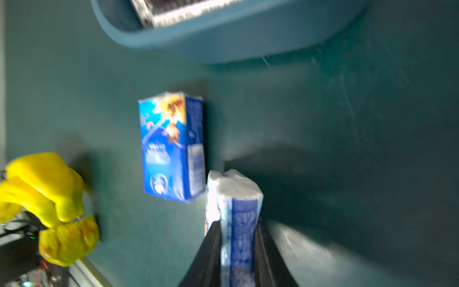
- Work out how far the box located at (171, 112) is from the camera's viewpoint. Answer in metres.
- approximately 0.117 metres
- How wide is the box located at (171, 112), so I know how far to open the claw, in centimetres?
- approximately 4.9 centimetres
